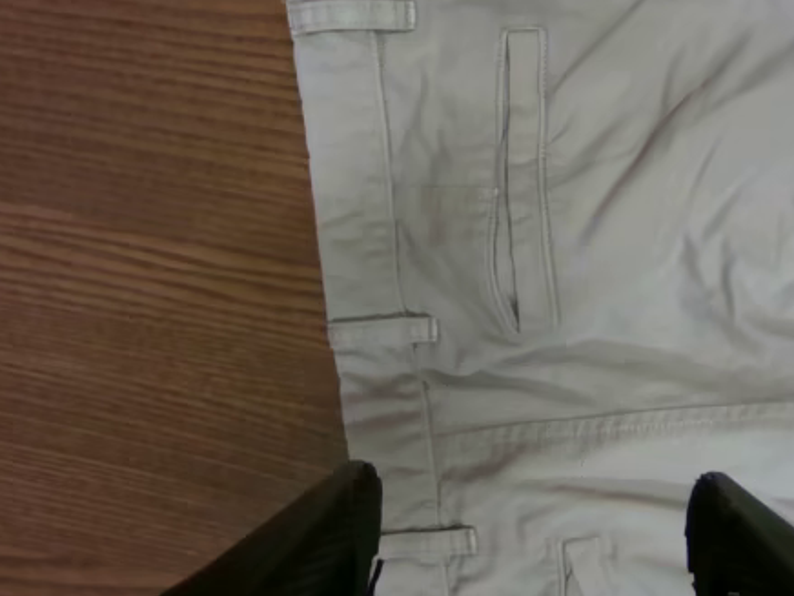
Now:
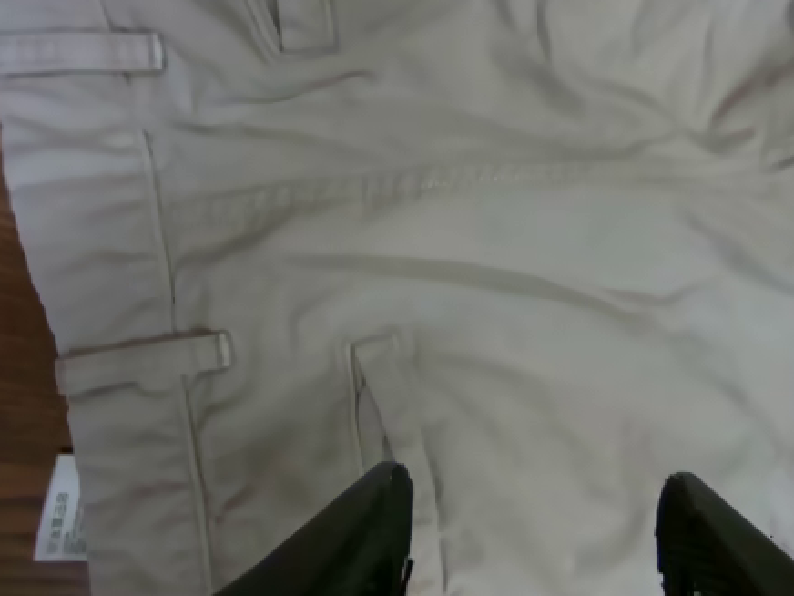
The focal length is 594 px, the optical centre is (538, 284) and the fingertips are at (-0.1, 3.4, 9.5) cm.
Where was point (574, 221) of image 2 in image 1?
[751, 449]
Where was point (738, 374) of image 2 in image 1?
out of view
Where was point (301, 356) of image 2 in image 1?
[526, 548]
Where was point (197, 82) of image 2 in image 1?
[459, 350]
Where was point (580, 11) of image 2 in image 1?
[762, 265]
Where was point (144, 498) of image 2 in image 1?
out of view
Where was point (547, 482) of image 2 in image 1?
out of view
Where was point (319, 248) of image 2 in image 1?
[542, 474]
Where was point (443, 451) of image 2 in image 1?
out of view
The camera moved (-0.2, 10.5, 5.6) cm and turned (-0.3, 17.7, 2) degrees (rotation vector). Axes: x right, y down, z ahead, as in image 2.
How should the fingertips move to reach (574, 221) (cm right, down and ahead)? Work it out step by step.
Same point in image 1: (751, 449)
Lens distortion: small
With the camera's turn undone = (751, 449) rotated by (0.3, -17.7, -2) degrees = (564, 432)
Shift in y = 432 − 221 = 211 px
Pixels from centre = 432 − 284 = 148 px
Depth = (focal length × move down − pixels from centre × move ahead) / shift = (594 × 10.5 − 148 × 5.6) / 211 = (6237 − 828.8) / 211 = 5408.2 / 211 = 25.6 cm
Right of the camera = (x − centre x) × depth / focal length = (574 − 538) × 25.6 / 594 = 1.6 cm
Down from the camera = (y − centre y) × depth / focal length = (221 − 284) × 25.6 / 594 = -2.7 cm
Offset = (right, down, depth) − fingertips = (1.6, -2.7, 25.6) − (-0.1, 3.4, 9.5) = (1.7, -6.1, 16.1) cm
Is that point where the fingertips would close? no
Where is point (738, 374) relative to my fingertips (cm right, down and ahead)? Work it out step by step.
Same point in image 1: out of view, so can't triangulate
Estimated depth ≈ 29.3 cm
Right of the camera = (x − centre x) × depth / focal length = (738 − 538) × 29.3 / 594 = 9.9 cm
Down from the camera = (y − centre y) × depth / focal length = (374 − 284) × 29.3 / 594 = 4.4 cm
Offset = (right, down, depth) − fingertips = (9.9, 4.4, 29.3) − (-0.1, 3.4, 9.5) = (10.0, 1.0, 19.8) cm
Is that point where the fingertips would close? no
